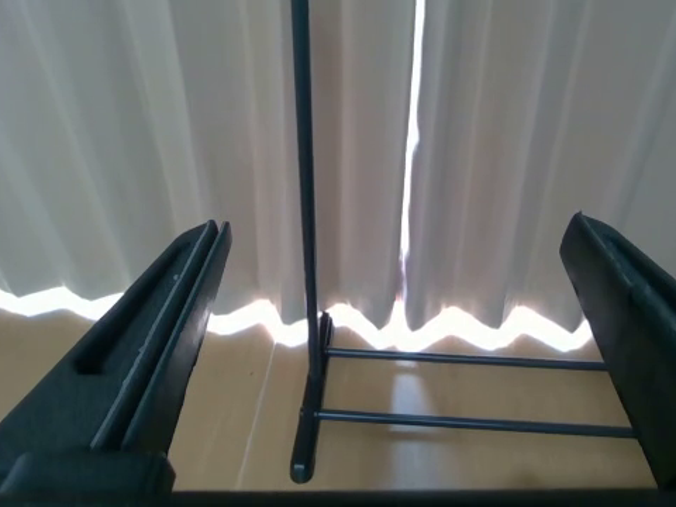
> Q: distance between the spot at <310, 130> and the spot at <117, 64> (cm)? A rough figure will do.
42
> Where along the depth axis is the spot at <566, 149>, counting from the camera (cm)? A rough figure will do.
81
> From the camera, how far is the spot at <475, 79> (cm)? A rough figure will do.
76
